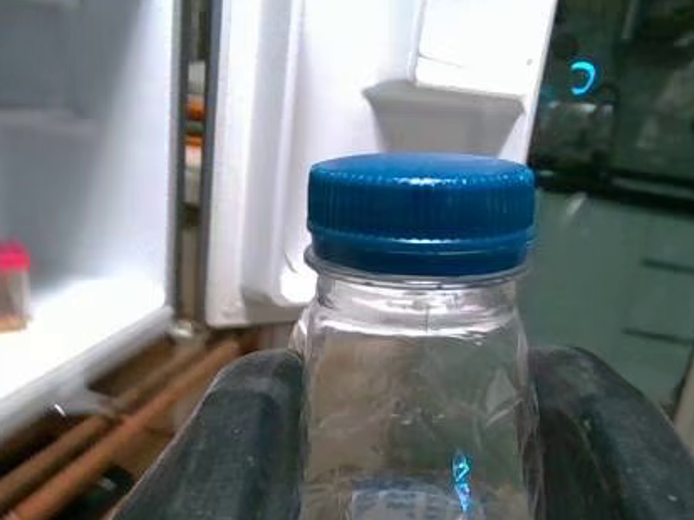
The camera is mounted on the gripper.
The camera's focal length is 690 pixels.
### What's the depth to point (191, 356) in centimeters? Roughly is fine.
61 cm, roughly.

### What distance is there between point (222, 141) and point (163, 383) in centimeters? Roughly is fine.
Best guess: 22 cm.

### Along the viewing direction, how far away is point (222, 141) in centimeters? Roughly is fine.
Looks like 62 cm.

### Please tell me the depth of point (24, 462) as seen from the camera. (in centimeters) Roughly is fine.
Roughly 43 cm.

